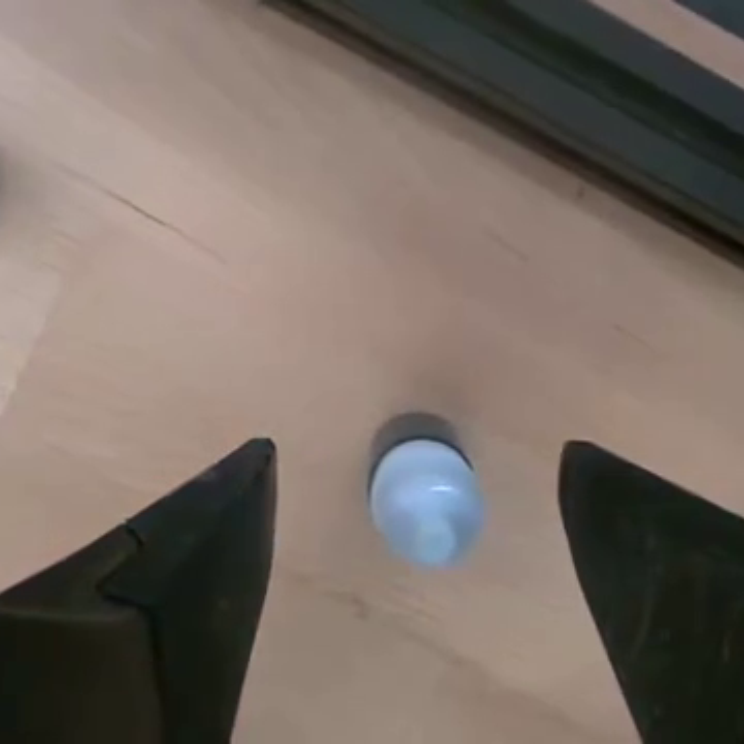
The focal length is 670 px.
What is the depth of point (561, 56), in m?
0.115
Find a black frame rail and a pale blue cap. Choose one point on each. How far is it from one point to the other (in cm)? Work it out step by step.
Black frame rail: at (674, 143), depth ≈ 11.7 cm
Pale blue cap: at (424, 497), depth ≈ 9.9 cm
Offset in the image plane ≈ 7.4 cm
Depth offset = 11.7 − 9.9 = 1.8 cm
Distance = √(offset in the image plane² + depth offset²) = √(7.4² + 1.8²) = 7.6 cm
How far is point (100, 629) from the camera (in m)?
0.054
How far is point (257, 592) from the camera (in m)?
0.099
